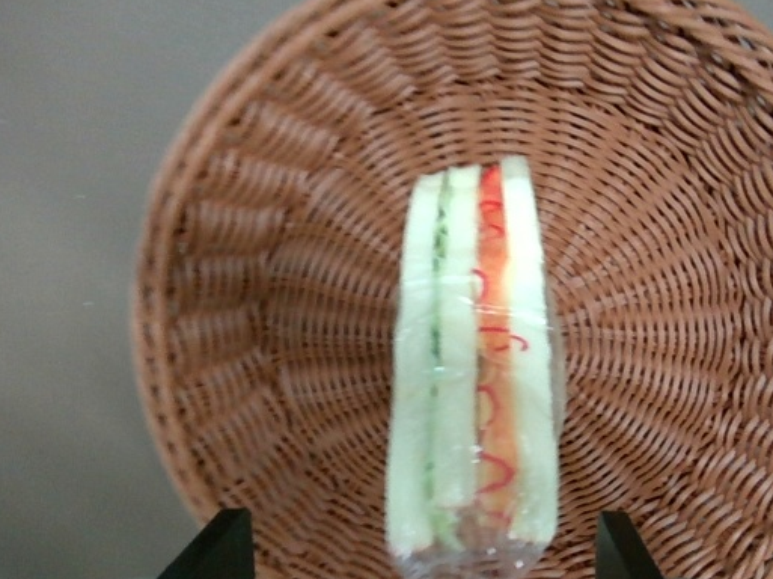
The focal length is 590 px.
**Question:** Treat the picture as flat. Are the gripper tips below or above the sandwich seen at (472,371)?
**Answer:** Below.

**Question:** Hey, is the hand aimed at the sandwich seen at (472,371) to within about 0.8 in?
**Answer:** No.

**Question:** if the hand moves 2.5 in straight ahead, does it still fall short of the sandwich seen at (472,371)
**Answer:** No.

